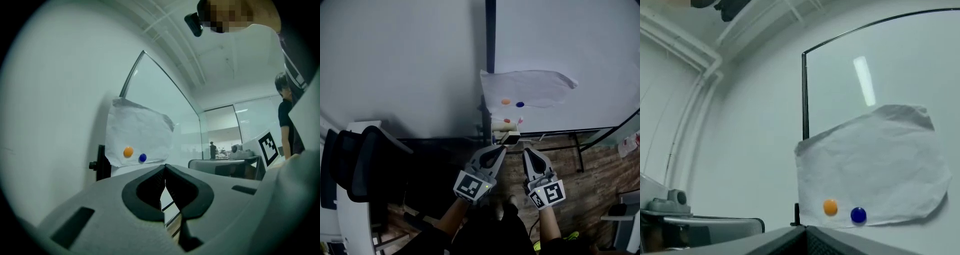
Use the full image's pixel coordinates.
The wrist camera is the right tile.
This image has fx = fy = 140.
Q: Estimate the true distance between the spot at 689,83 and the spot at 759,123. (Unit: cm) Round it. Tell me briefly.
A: 144 cm or so.
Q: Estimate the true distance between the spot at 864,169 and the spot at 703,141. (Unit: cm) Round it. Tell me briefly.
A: 192 cm or so.
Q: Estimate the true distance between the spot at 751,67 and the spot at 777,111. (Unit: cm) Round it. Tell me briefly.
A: 130 cm or so.
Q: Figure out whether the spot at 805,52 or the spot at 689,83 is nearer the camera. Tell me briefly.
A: Looks like the spot at 805,52.
